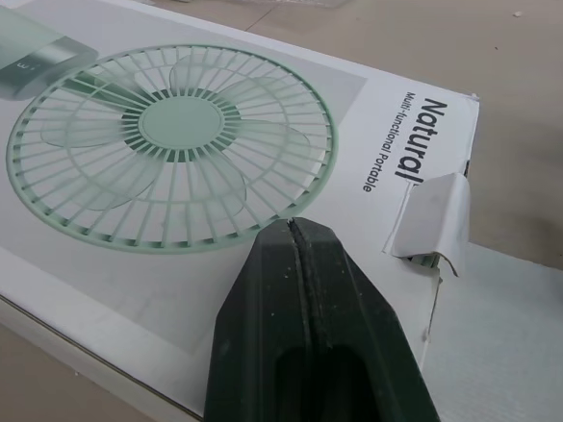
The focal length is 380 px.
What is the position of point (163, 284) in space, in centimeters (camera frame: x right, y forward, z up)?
(-3.0, 9.5, -1.9)

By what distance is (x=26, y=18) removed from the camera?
0.170 meters

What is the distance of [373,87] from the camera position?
0.510 ft

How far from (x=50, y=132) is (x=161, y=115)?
3.7 centimetres

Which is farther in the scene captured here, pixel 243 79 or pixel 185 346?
pixel 243 79

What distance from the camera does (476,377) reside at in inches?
6.06

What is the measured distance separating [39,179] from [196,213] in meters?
0.049

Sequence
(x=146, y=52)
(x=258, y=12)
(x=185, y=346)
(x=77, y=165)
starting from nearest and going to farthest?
(x=185, y=346) < (x=77, y=165) < (x=146, y=52) < (x=258, y=12)

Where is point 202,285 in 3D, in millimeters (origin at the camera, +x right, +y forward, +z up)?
(-20, 96, -19)

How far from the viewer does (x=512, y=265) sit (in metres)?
0.193

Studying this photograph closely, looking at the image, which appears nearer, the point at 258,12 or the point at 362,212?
the point at 362,212

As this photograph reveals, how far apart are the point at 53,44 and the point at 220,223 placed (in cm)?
12.1

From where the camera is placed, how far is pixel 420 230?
10.7cm

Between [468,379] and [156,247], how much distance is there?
0.134 metres

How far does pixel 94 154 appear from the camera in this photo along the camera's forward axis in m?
0.118

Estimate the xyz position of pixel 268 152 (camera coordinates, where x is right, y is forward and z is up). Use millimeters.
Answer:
(-5, 127, 20)

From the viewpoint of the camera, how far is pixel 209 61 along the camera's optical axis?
0.510ft

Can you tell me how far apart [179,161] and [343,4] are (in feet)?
1.180

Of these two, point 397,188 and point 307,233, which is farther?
point 397,188

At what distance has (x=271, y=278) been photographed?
0.234ft

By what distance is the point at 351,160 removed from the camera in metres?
0.129

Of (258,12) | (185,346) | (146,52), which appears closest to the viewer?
(185,346)
